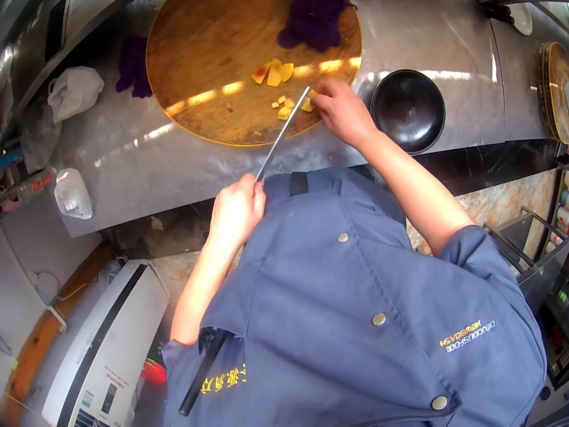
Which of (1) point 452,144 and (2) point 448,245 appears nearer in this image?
(2) point 448,245

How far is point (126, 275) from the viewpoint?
1.589 m

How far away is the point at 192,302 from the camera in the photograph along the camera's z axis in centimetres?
35.3

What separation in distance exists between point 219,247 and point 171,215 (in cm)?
143.4

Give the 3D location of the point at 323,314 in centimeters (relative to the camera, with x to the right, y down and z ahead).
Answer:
(3.8, 10.0, 21.5)

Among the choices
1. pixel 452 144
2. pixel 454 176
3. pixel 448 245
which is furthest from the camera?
pixel 454 176

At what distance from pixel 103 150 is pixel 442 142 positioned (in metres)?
1.046

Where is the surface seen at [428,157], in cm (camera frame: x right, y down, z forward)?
(98.2, -37.9, 134.6)

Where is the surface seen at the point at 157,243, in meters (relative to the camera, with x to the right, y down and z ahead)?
(-1.041, 0.249, 1.708)

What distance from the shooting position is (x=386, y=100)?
1.588 ft

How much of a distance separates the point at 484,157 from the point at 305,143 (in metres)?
1.717

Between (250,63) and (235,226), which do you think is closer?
(235,226)

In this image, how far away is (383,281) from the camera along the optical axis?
0.202 metres

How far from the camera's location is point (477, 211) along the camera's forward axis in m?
1.520

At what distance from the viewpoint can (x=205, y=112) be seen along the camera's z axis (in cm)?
44.8

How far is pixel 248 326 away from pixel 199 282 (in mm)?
167

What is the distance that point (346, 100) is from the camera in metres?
0.360

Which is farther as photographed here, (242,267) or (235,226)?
(235,226)

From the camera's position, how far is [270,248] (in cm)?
31.9

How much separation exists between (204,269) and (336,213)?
0.230 meters

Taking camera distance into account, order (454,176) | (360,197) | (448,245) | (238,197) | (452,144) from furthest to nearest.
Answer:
(454,176) → (452,144) → (360,197) → (238,197) → (448,245)

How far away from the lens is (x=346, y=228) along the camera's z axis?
26.7 cm

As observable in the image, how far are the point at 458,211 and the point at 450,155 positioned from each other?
1.457 meters
